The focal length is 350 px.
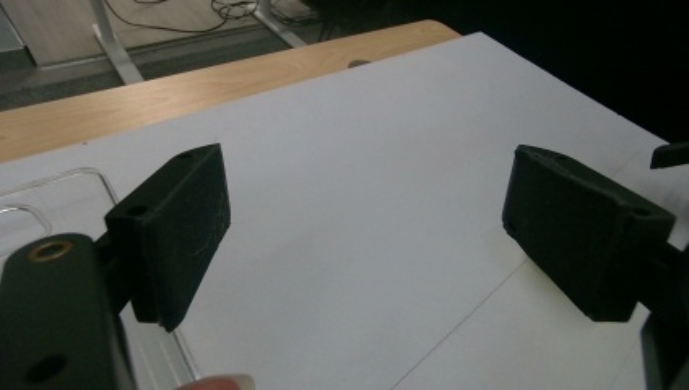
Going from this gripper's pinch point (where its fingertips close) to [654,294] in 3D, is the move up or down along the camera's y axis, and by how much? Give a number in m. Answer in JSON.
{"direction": "down", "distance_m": 0.024}

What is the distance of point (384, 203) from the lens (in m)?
0.312

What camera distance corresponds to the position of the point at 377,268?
269 millimetres

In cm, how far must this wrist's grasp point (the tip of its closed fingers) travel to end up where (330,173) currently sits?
22.0

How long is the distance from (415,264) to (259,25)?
2.021 meters

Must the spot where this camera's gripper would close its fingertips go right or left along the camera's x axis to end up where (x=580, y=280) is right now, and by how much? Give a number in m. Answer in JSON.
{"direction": "right", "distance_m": 0.047}

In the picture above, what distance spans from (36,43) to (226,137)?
5.771ft

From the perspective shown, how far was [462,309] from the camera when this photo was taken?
0.850ft

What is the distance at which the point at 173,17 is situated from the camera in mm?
1844

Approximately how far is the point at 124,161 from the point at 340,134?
0.649 ft

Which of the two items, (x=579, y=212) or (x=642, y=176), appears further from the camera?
(x=642, y=176)

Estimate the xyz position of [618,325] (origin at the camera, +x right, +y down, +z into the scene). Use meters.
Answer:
(0.215, 0.102, 0.274)

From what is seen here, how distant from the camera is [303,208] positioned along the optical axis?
29.4 centimetres

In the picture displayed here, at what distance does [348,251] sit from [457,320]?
0.307 feet

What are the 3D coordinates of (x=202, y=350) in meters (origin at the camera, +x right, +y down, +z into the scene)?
(-0.085, 0.093, 0.210)

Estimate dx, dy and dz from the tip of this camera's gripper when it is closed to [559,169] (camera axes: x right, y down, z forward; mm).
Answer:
(45, -1, -26)

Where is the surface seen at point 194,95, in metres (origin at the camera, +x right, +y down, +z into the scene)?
(-0.172, -0.115, 0.402)

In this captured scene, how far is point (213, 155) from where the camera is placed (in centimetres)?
9.3

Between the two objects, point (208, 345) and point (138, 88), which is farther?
point (138, 88)

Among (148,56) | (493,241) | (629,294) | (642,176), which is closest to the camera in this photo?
(629,294)

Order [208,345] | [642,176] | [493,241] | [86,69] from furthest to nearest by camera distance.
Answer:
1. [86,69]
2. [642,176]
3. [493,241]
4. [208,345]

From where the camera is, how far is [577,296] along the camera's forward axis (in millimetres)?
78

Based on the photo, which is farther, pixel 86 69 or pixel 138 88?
pixel 86 69

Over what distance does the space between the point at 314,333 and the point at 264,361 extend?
0.035m

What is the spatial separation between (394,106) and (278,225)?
0.711ft

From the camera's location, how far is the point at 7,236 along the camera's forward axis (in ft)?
0.773

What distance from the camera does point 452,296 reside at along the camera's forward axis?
0.264 meters
